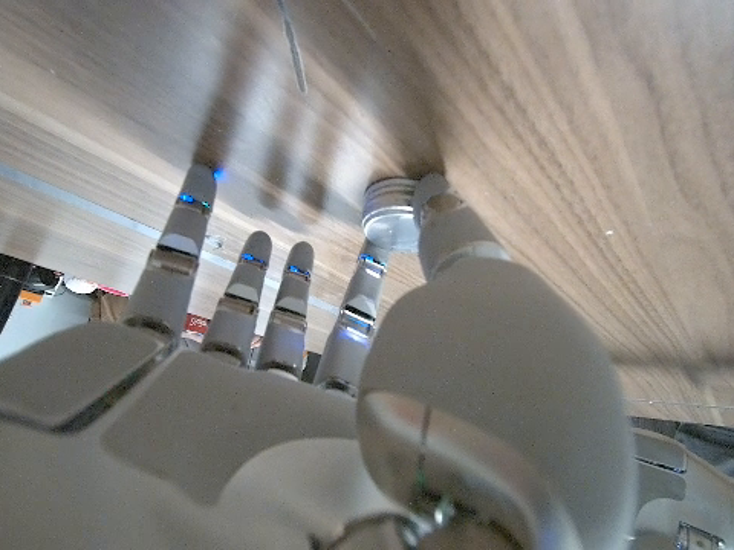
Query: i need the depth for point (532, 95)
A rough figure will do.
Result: Close to 9 centimeters.
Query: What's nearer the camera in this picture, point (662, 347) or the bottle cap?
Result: Should be the bottle cap.
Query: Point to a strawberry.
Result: I'd need a view that shows the strawberry, and this one doesn't.
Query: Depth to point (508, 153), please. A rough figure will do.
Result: Close to 11 centimeters.
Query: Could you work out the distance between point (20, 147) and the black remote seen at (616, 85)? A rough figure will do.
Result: This photo doesn't show any black remote.
